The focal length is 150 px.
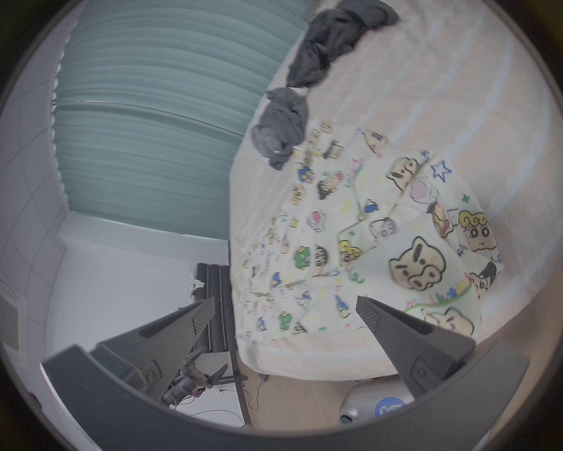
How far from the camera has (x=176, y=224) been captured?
1942mm

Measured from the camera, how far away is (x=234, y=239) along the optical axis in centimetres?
80.6

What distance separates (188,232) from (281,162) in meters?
2.233

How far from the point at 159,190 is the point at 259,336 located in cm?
197.3

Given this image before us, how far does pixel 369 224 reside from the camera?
0.183m

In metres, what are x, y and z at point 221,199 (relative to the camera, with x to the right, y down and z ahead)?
(-0.787, -0.352, 1.922)

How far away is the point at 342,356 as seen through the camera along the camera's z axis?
0.589ft

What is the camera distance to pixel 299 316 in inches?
10.13

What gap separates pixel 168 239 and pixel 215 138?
159.9 cm

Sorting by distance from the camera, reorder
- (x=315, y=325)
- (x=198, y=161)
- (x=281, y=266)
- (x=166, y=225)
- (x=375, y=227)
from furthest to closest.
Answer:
(x=166, y=225)
(x=198, y=161)
(x=281, y=266)
(x=315, y=325)
(x=375, y=227)

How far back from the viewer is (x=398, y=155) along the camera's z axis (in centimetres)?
14.2

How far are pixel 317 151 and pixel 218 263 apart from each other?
230.4cm

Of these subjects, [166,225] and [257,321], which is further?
[166,225]

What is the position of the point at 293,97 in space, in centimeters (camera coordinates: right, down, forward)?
(3.7, -38.2, 36.7)

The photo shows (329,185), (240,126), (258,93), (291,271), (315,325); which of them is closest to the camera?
(315,325)

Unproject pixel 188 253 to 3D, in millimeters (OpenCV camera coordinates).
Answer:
(-1374, 413, 2011)

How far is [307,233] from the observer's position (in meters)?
0.305

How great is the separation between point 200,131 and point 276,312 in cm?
162.1

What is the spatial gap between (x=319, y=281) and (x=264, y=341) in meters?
0.280

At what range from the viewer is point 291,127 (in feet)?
1.175

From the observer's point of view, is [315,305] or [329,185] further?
[329,185]

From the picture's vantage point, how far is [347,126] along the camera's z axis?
23.1 centimetres

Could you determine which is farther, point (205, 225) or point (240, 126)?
point (205, 225)
